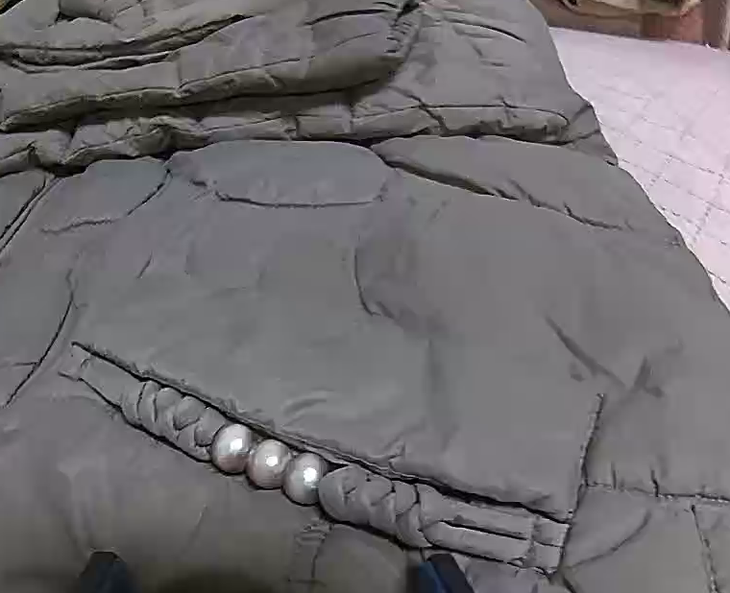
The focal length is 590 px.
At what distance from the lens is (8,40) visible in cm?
31.2

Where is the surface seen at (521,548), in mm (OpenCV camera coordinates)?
(33, 48, 107)

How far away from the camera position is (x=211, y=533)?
0.110 meters

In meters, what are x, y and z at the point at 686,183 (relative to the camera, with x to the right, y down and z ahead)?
(0.180, -0.070, 0.292)

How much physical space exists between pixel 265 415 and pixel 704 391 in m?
0.112

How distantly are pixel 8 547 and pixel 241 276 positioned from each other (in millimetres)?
101

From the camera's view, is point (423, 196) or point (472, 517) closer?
point (472, 517)

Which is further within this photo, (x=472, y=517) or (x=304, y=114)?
(x=304, y=114)

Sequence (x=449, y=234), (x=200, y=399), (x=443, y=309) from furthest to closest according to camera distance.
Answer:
(x=449, y=234) → (x=443, y=309) → (x=200, y=399)

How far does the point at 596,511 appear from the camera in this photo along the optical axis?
111mm

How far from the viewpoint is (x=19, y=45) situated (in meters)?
0.306

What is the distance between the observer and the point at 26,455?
0.121 meters

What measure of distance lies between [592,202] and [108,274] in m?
0.168

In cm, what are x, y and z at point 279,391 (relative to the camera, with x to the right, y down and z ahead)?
(-2.0, 2.2, 13.5)

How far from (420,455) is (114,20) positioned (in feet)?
1.065

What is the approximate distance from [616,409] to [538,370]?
2.2cm

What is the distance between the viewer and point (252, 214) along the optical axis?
0.202m

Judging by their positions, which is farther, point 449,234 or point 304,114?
point 304,114

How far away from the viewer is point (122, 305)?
0.164 meters

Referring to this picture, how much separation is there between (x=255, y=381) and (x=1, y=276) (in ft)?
0.390

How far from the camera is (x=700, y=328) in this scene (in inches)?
6.02

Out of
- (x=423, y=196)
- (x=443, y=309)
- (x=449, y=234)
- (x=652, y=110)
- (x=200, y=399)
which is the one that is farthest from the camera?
(x=652, y=110)

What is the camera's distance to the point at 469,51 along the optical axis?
11.25 inches
